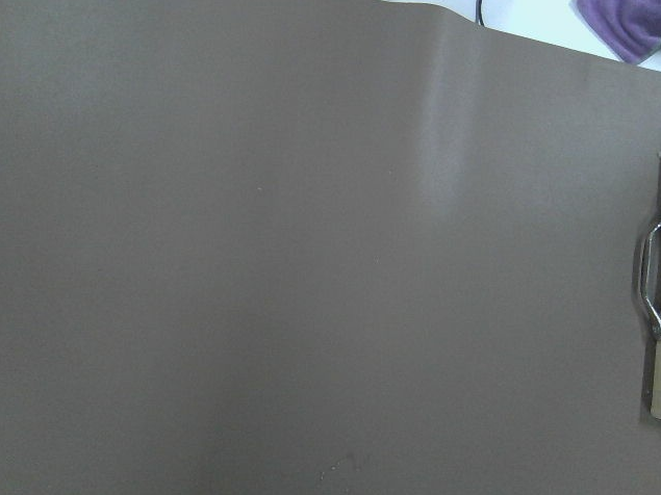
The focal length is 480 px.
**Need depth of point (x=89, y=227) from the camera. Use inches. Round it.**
16 in

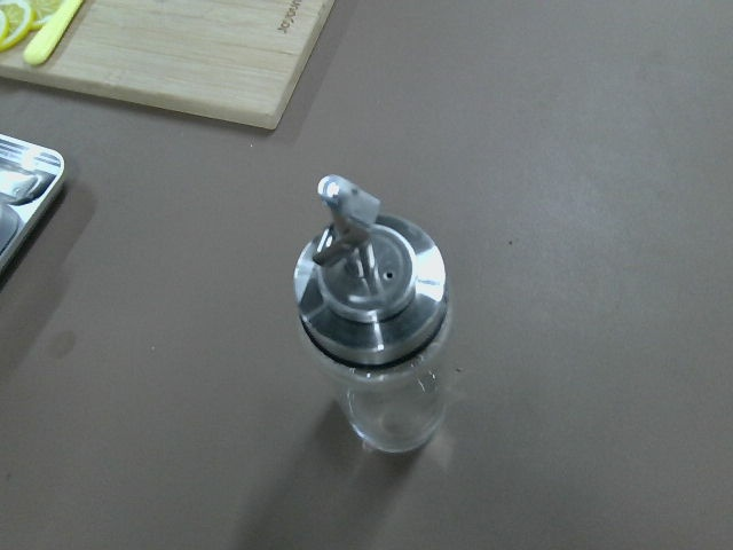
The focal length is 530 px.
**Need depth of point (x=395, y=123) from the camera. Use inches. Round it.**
16 in

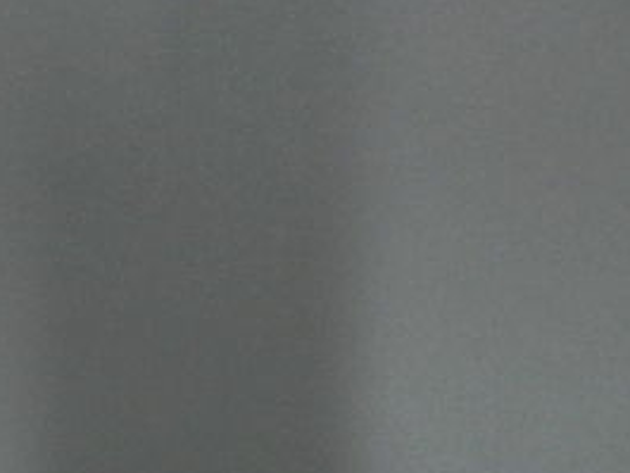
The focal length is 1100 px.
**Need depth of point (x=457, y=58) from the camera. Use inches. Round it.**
13 in

